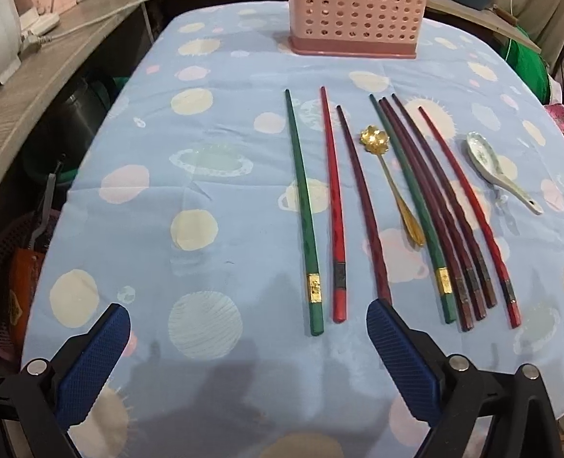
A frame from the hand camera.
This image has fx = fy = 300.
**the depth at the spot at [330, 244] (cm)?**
around 20.5 cm

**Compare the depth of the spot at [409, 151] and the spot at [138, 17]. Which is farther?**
the spot at [138, 17]

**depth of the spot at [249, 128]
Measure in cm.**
around 26.1 cm

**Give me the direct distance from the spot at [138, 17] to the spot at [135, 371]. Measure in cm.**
around 68.6 cm

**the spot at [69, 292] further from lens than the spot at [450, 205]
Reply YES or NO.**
NO

